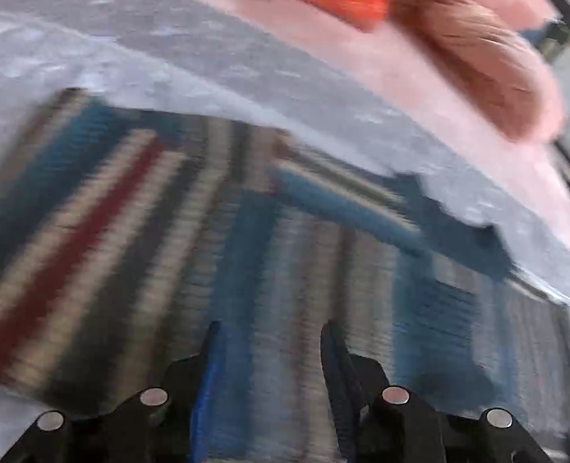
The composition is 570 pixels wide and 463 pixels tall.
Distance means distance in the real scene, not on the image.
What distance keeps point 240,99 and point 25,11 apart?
8.67 inches

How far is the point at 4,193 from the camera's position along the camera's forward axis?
136 millimetres

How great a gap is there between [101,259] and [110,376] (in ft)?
0.177

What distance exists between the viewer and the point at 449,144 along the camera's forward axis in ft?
1.441

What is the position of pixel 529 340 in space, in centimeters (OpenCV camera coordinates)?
(25.1, 10.9, 28.4)

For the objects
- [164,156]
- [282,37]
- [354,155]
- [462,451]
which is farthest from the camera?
[282,37]

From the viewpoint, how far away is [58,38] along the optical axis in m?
0.204

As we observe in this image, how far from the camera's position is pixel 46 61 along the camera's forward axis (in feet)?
0.622

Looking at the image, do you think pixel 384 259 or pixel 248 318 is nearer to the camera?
pixel 248 318

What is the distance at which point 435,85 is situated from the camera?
558 mm

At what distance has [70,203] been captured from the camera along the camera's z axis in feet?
0.492

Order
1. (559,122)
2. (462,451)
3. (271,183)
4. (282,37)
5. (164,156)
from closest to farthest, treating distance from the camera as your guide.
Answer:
1. (462,451)
2. (164,156)
3. (271,183)
4. (282,37)
5. (559,122)

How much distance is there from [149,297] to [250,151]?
0.114 m

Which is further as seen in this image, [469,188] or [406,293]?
[469,188]

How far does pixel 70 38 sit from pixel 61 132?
11.6 centimetres

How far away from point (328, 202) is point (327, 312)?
7.6 cm

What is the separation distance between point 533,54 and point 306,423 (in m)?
0.855

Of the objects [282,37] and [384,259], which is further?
[282,37]

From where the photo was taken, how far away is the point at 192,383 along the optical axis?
3.22 inches

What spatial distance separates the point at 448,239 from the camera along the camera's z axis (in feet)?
0.957

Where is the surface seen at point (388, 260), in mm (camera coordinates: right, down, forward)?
(72, 20, 238)

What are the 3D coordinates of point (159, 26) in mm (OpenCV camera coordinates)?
(-112, -189, 268)

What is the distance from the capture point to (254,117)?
25.7cm
